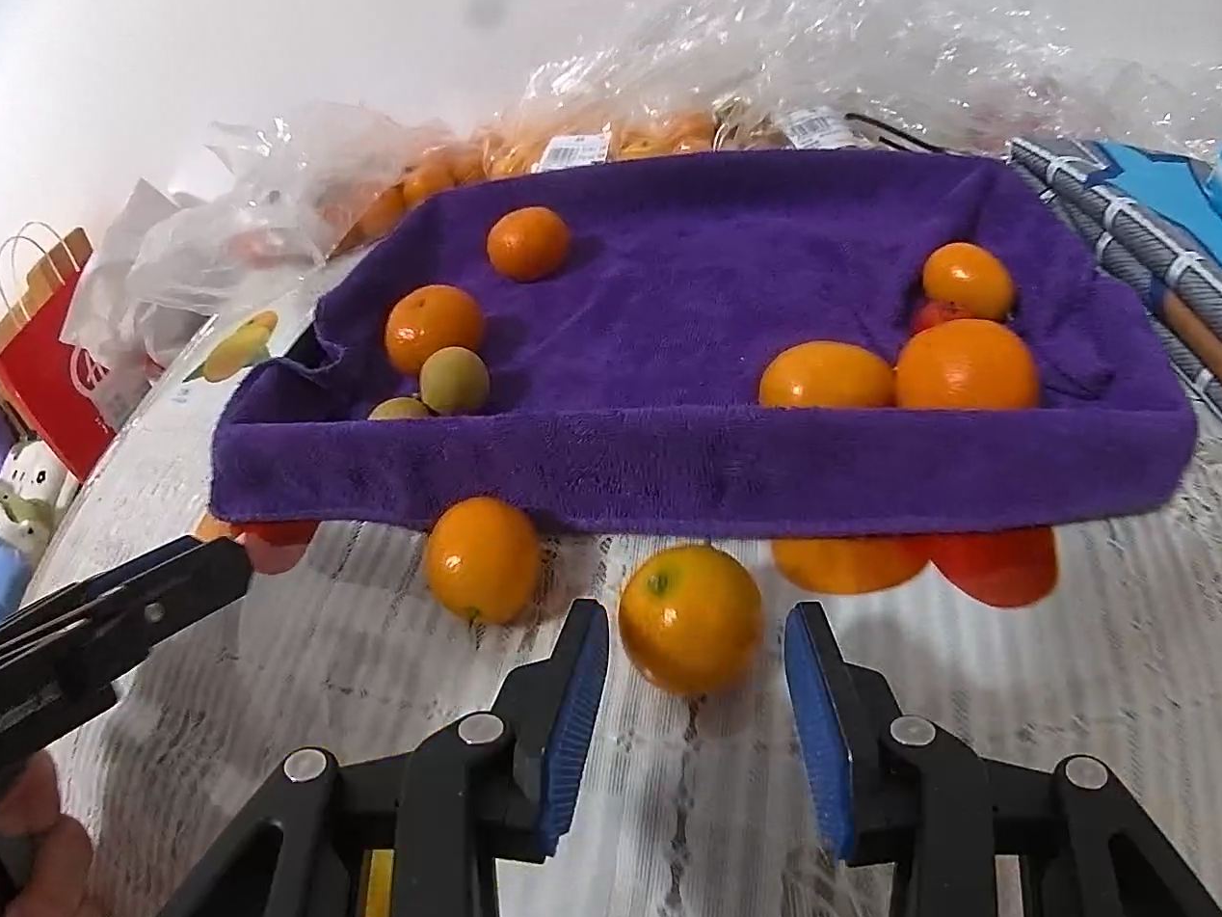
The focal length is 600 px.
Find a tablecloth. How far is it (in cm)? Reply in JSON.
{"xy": [1119, 680], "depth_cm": 11.6}
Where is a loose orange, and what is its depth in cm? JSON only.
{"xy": [690, 619], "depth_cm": 11.5}
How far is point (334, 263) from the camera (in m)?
0.349
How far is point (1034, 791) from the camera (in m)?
0.062
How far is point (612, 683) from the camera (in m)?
0.139
